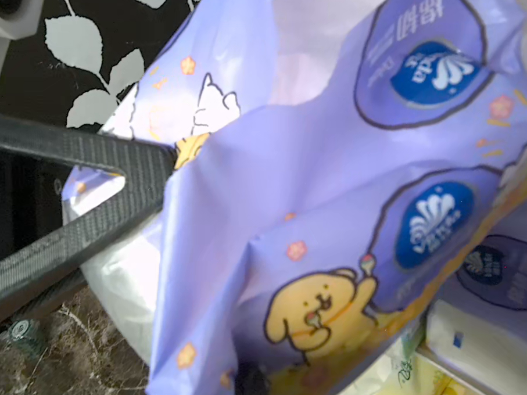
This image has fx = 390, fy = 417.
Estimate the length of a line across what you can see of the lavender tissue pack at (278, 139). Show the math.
Actual size ≈ 10.3 cm
Edge pixels: (170, 40), (438, 286)
Size in pixels = √((438 − 170)² + (286 − 40)²) = 364 px
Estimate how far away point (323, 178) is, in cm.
9.5
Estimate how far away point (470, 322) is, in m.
0.201
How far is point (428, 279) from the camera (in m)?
0.097
